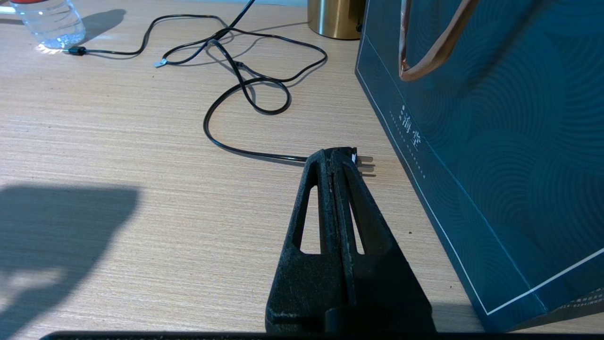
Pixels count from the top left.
Q1. What's the distance from my viewpoint to the spot at pixel x=72, y=217? Tell me briefly.
A1. About 0.254 metres from the camera.

Q2. What's the range from the camera to the spot at pixel x=184, y=119? Tell me briefly.
A2. Roughly 0.335 metres.

Q3. Depth to the spot at pixel x=337, y=88, please. Tell me briefly.
A3. About 0.367 metres.

Q4. Can you tell if the spot at pixel x=369, y=30 is more than 0.2 metres away from the camera? Write 1 for yes and 0 for no.
A4. 1

Q5. Could you estimate how far the spot at pixel x=523, y=147 is from the camera? Answer in a sentence.
A5. The depth is 0.151 metres.

Q6. What depth does the camera see the spot at pixel x=532, y=319 at? Answer in a sentence.
A6. Its depth is about 0.164 metres.

Q7. Tell me how far it is between the spot at pixel x=532, y=319 and the spot at pixel x=184, y=119. Tell me briefly.
A7. Close to 0.337 metres.

Q8. If you measured straight from the spot at pixel x=317, y=57 to the spot at pixel x=523, y=147 with a ruler, what would you get? Answer in a sentence.
A8. I'd say 0.308 metres.

